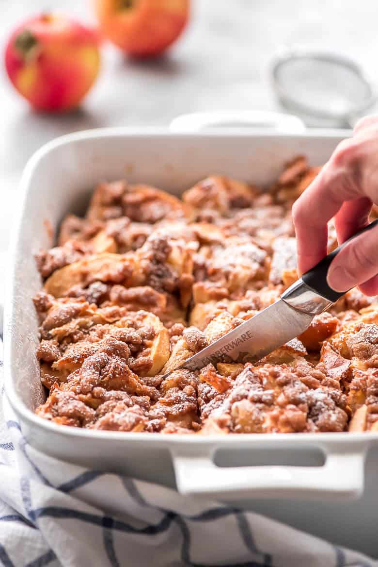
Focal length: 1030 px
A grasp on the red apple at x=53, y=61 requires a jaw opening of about 0.088 m.
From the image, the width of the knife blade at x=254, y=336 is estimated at 0.022 m.
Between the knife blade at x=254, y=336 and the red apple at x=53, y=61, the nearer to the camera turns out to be the knife blade.
